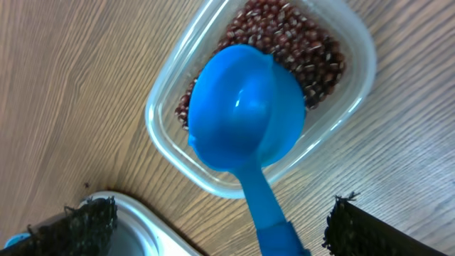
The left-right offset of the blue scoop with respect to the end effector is 1.6 centimetres to the right.
